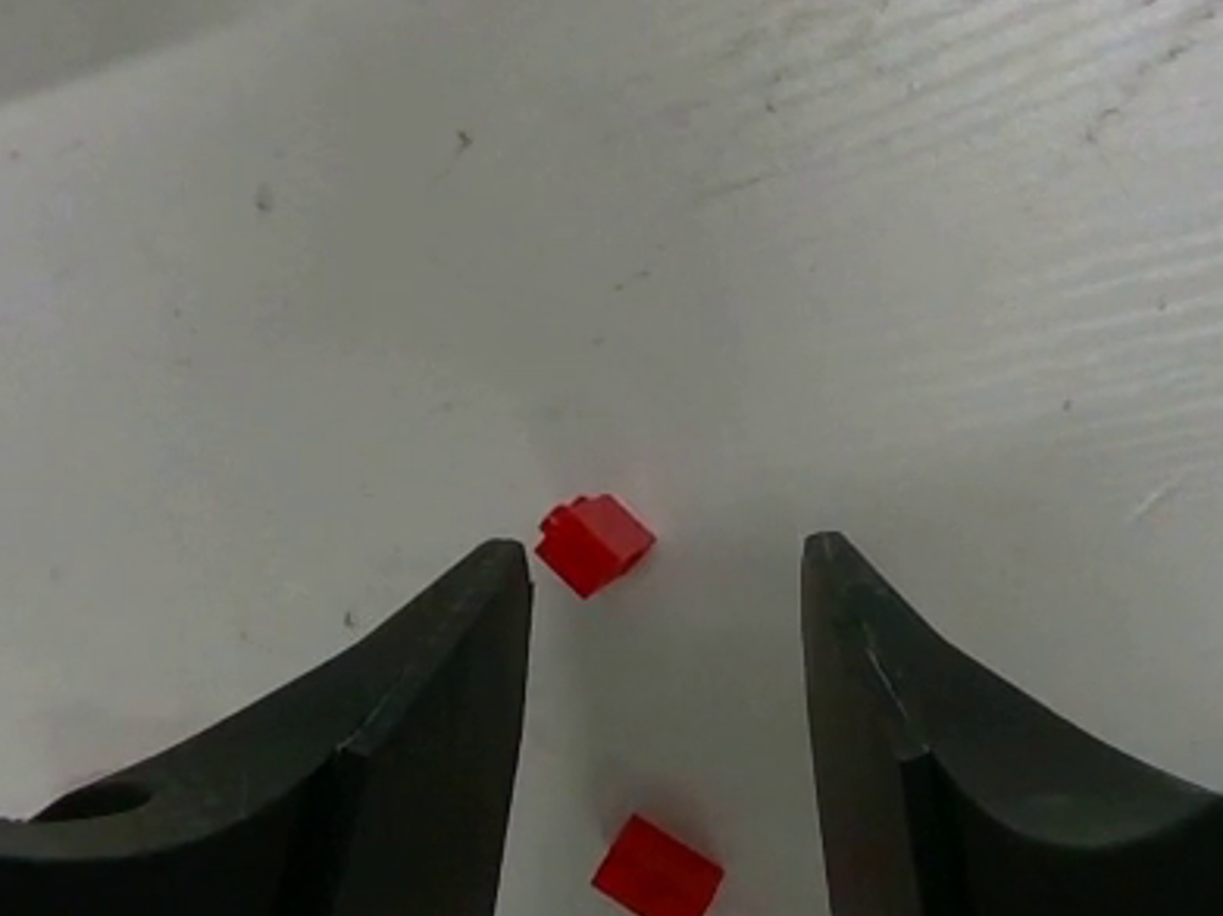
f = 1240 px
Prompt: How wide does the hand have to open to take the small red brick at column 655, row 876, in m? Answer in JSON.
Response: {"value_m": 0.015}

